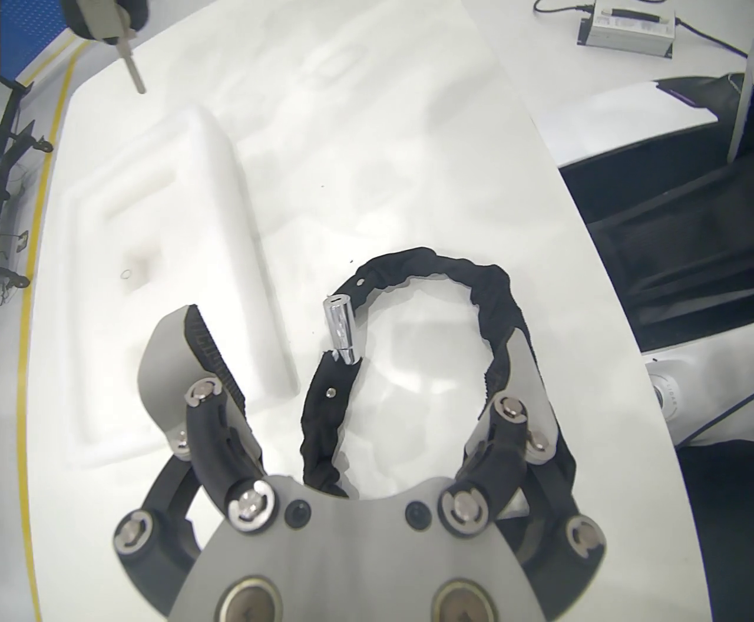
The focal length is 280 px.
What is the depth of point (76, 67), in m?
1.88
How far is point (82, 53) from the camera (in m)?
1.91
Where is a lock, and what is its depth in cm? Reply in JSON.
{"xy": [490, 293], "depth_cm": 17.9}
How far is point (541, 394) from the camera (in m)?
0.09
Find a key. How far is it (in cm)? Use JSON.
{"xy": [132, 63], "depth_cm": 19.7}
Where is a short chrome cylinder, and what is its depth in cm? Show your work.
Pixel: (341, 328)
Endpoints: (335, 294), (349, 364)
Span in the image = sqrt((349 - 335)**2 + (364 - 294)**2) = 71 px
Real span ~ 5.0 cm
Distance from the camera = focal length * real span / span in the image = 280 * 5.0 / 71 = 19.7 cm
